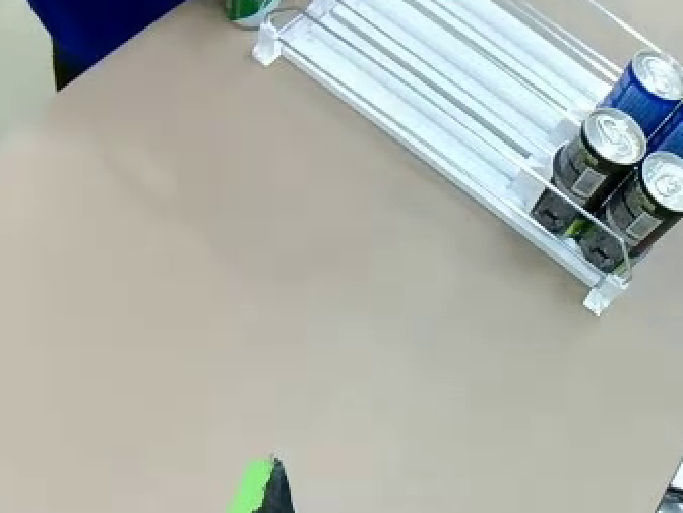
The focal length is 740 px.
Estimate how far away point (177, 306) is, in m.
0.508
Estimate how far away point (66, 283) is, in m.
0.489
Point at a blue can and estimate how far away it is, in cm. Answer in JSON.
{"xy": [651, 86], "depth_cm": 54.6}
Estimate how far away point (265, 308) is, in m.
0.527
